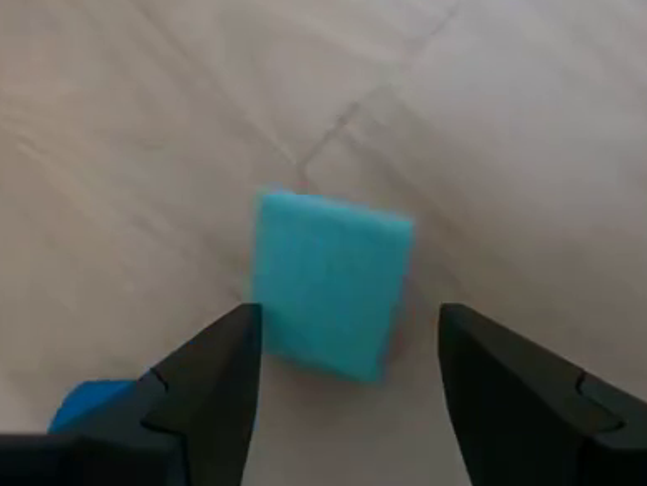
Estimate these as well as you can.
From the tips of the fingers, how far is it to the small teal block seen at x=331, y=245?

0.7 inches

